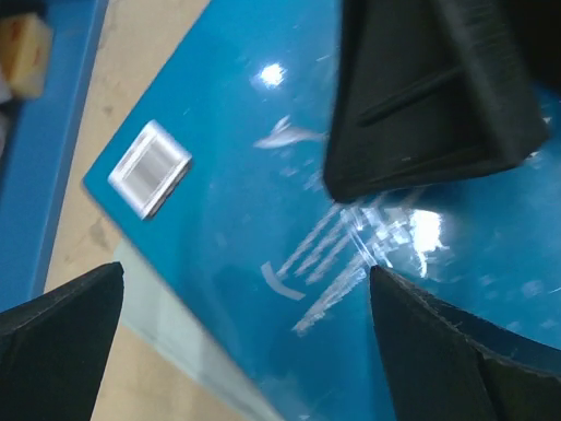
* **the surface at (210,142) depth estimate:** 19 centimeters
* **foreground pick, the surface at (390,284) vs the surface at (197,209):** the surface at (390,284)
* **closer one (the surface at (172,184), the surface at (52,311)):** the surface at (52,311)
* **the surface at (261,72) depth value:** 19 centimeters
* **the surface at (335,293) range from camera:** 16 centimeters
* **the surface at (172,184) to the surface at (261,72) dist:** 6 centimeters
